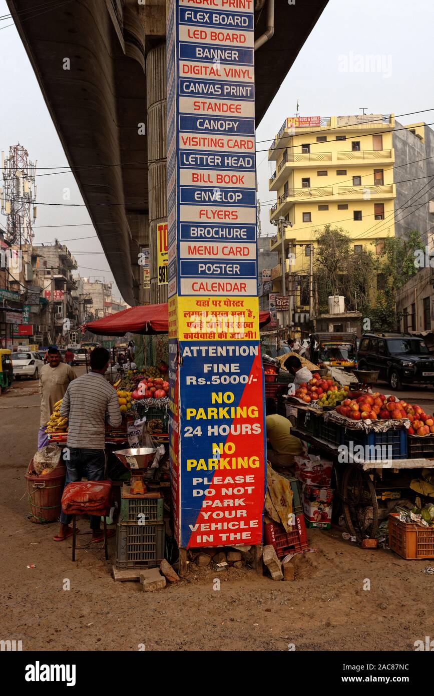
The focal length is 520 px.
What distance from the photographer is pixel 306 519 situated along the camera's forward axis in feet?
21.0

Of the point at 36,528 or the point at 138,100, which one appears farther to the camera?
the point at 138,100

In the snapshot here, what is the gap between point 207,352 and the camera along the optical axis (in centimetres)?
509

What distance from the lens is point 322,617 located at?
13.8ft

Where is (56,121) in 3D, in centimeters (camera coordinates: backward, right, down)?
(-2042, -635, -893)

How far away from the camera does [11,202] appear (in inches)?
2215

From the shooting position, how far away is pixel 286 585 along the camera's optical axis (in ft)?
15.9

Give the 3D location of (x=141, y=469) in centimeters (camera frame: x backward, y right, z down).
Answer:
(-559, -82, 132)

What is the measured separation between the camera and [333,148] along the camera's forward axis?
53531 millimetres

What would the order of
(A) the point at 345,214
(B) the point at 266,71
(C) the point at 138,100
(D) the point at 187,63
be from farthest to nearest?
(A) the point at 345,214 → (C) the point at 138,100 → (B) the point at 266,71 → (D) the point at 187,63

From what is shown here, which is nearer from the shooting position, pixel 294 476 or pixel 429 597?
pixel 429 597

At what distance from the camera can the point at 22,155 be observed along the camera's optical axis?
5988cm

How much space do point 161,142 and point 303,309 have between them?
127 feet

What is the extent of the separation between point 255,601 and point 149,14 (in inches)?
522

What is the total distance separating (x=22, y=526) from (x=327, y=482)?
394cm

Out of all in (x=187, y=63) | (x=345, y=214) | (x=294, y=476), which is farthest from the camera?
(x=345, y=214)

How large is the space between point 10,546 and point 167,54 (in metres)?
5.76

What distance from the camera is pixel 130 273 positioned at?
61.8m

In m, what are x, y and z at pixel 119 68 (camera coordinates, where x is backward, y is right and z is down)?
(-18.64, -3.50, -10.06)

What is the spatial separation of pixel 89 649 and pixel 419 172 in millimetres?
62874

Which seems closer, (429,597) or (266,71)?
(429,597)

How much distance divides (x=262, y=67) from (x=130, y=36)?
4628mm

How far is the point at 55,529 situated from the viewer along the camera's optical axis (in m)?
6.55
